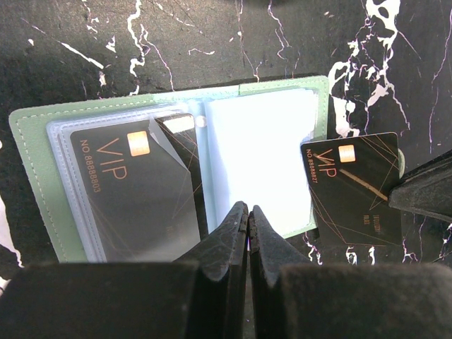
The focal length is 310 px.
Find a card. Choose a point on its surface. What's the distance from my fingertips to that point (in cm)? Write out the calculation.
Where the fingertips would meet: pixel (247, 208), depth ≈ 14.9 cm
Card: pixel (350, 164), depth ≈ 18.2 cm
Forward = object depth − fingertip depth = 18.2 − 14.9 = 3.3 cm
Right of the fingertips ≈ 6.1 cm
Down from the fingertips ≈ -2.3 cm
Total distance = √(forward² + right² + down²) = √(3.3² + 6.1² + (-2.3)²) = 7.3 cm
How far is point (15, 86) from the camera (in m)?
0.123
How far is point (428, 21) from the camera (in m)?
0.203
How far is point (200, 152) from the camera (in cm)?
16.3
